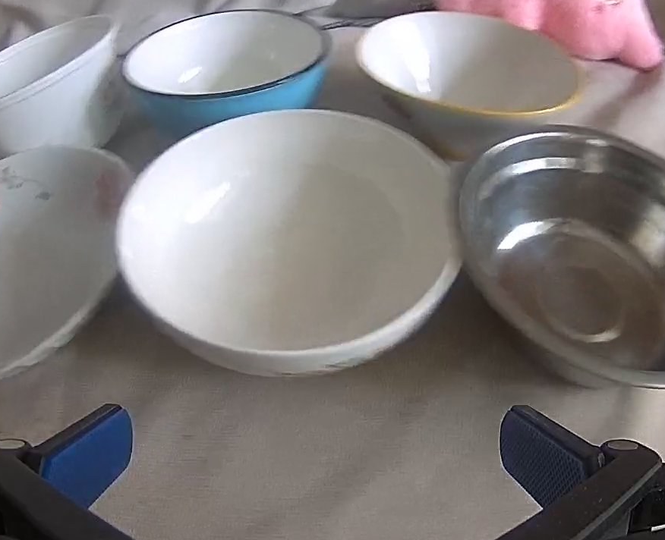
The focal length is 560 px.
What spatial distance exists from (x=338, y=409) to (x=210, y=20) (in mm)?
306

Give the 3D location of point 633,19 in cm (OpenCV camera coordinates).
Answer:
(30.1, -24.9, 47.0)

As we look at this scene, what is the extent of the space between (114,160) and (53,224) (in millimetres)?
59

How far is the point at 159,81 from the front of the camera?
37.3 cm

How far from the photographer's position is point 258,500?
0.230m

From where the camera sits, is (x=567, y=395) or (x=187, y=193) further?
(x=187, y=193)

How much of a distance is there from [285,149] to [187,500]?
19.2 centimetres

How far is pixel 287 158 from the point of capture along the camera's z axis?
31.5cm

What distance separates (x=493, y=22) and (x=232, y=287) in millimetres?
285

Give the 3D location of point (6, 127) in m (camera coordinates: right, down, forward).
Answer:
(-0.218, -0.097, 0.329)

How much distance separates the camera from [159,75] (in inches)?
14.76

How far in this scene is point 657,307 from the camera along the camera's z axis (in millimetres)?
278

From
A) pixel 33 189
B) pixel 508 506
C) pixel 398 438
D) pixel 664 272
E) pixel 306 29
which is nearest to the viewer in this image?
pixel 508 506

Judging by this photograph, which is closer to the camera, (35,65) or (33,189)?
(33,189)

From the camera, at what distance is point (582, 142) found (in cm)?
29.9

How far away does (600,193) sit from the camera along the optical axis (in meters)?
0.306

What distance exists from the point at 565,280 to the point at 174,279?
20.7 cm

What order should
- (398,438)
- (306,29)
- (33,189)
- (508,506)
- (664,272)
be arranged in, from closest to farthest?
1. (508,506)
2. (398,438)
3. (664,272)
4. (33,189)
5. (306,29)

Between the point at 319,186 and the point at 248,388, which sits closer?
the point at 248,388

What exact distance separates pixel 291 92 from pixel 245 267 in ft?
0.361

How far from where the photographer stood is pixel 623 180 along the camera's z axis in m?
0.299

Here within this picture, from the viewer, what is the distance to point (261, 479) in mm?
237

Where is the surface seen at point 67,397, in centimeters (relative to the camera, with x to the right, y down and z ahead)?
(-13.4, 6.5, 26.2)
